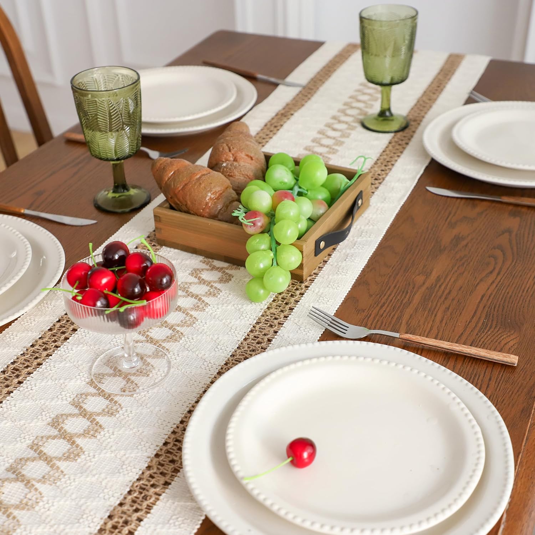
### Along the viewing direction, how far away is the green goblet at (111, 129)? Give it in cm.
It's 113.3 cm away.

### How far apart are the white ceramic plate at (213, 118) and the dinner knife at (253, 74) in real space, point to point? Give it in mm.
About 172 mm, straight-line.

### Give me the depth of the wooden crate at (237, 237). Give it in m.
I'd estimate 1.075 m.

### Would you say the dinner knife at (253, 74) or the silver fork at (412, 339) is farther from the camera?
The farther one is the dinner knife.

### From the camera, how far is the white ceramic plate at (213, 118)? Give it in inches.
Roughly 55.7 in.

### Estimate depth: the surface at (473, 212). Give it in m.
Looks like 1.183 m.

